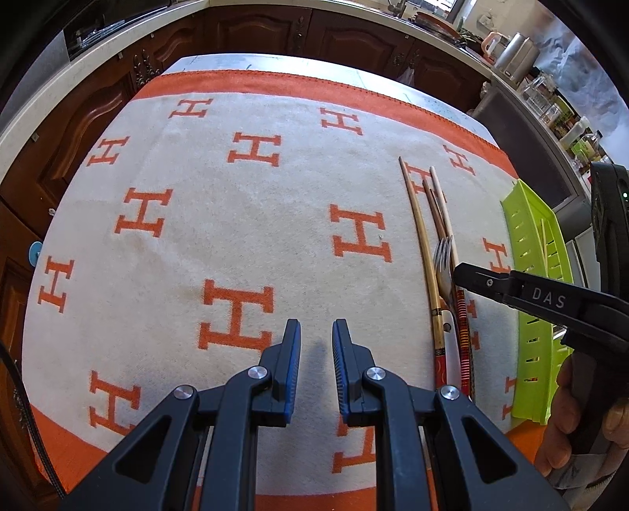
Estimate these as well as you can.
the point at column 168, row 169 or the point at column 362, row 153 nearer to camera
point at column 168, row 169
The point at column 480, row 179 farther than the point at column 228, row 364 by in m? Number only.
0.133
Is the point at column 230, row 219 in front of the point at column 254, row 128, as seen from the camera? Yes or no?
yes
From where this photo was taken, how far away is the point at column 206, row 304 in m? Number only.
0.140
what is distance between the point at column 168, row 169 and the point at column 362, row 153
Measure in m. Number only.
0.184
